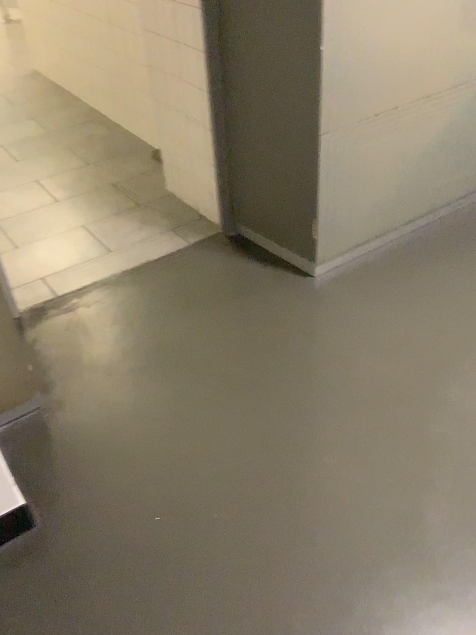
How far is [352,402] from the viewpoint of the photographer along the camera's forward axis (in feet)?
6.10

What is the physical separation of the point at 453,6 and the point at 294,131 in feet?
2.28

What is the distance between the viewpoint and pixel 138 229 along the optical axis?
9.00ft

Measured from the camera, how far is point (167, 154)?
2.90m

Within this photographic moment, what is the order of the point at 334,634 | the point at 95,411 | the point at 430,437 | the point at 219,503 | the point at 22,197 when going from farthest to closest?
1. the point at 22,197
2. the point at 95,411
3. the point at 430,437
4. the point at 219,503
5. the point at 334,634

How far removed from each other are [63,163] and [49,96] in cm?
122

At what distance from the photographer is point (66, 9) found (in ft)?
12.4

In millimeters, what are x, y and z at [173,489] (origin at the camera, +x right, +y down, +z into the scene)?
(-173, 459, 1656)

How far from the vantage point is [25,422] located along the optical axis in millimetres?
1860

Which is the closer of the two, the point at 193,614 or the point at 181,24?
the point at 193,614

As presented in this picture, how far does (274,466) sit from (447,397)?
23.0 inches

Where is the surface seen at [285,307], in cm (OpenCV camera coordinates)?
(18, -4, 225)

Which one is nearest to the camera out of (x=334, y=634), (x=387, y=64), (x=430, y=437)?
(x=334, y=634)

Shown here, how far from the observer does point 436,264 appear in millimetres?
2412

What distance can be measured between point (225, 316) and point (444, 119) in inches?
45.4

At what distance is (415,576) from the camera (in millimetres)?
1432

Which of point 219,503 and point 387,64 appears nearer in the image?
point 219,503

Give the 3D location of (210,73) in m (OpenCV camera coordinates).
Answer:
(-0.10, -0.91, 2.26)

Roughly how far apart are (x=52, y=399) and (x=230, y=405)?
1.86 feet

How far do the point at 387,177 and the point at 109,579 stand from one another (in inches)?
66.6

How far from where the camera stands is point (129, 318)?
7.37 ft

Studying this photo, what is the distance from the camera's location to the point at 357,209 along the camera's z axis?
234 centimetres

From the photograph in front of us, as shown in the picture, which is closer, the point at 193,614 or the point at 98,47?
the point at 193,614
